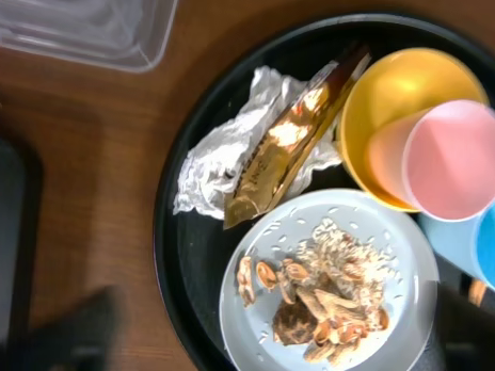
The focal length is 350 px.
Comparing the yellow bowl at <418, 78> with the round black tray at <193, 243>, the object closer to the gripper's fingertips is the round black tray.
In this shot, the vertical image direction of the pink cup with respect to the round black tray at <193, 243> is up.
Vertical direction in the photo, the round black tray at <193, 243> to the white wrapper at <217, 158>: up.
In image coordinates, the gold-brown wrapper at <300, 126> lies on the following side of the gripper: right.
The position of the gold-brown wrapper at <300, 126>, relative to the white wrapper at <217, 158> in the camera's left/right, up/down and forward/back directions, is 62 millimetres right, 24 millimetres up and 4 millimetres forward.
